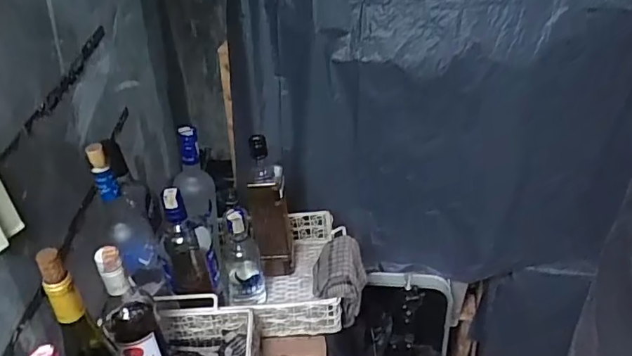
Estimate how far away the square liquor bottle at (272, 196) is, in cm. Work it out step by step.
Opposite edges: (257, 134), (278, 275)
Actual size ≈ 26.0 cm
Size in pixels = √((278 − 257)² + (275 − 134)²) = 143 px
Focal length ≈ 520 px
Distance = focal length × actual size / size in pixels = 520 × 26.0 / 143 = 94.5 cm
